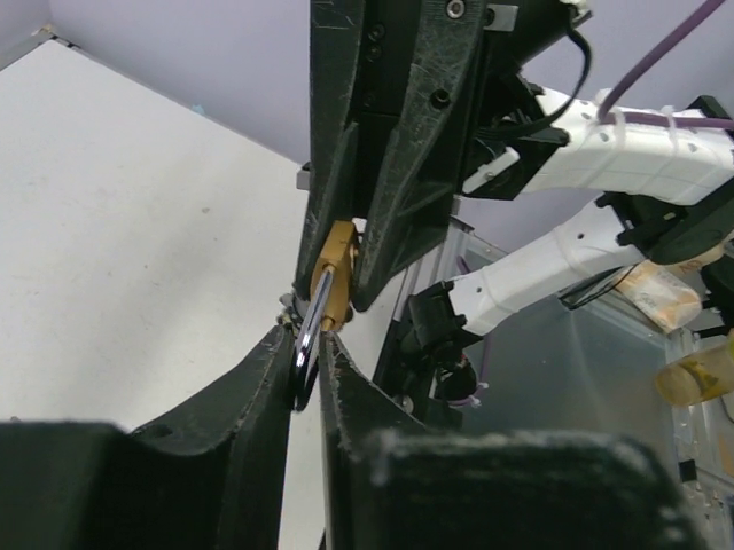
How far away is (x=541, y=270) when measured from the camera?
0.540 m

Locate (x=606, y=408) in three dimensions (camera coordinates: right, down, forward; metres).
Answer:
(0.381, 0.215, 0.826)

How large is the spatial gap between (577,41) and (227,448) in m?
0.286

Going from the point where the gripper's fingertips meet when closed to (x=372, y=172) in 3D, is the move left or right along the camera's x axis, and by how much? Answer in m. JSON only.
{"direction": "right", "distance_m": 0.021}

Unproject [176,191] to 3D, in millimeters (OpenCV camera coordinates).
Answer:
(-284, -124, 716)

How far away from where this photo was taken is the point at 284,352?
0.411 ft

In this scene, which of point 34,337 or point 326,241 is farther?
point 34,337

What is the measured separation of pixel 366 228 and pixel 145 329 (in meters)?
0.501

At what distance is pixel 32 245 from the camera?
586mm

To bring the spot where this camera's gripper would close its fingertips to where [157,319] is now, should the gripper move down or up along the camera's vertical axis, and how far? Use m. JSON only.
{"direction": "down", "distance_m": 0.037}

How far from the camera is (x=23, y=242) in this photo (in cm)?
58.3

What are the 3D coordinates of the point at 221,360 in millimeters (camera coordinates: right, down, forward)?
(-181, 107, 604)

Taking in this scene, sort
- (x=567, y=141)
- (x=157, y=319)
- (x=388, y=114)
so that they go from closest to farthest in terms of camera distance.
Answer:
(x=388, y=114) < (x=567, y=141) < (x=157, y=319)

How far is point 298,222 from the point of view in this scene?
2.540 ft

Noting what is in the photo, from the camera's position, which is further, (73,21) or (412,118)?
(73,21)

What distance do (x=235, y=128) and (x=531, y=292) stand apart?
0.598m

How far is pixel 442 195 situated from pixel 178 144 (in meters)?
0.670

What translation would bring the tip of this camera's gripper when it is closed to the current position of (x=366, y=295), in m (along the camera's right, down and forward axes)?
(0.018, -0.012, 0.023)

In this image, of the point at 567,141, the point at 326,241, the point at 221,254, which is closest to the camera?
the point at 326,241

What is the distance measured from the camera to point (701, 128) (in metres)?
0.412

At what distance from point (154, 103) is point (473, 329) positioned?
0.624m

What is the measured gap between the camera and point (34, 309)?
546mm

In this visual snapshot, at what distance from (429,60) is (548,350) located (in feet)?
2.449

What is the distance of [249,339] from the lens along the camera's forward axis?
635 mm

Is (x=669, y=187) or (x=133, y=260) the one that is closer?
(x=669, y=187)

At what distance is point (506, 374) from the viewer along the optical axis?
2.564 ft

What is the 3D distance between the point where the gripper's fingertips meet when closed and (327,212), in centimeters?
5.0
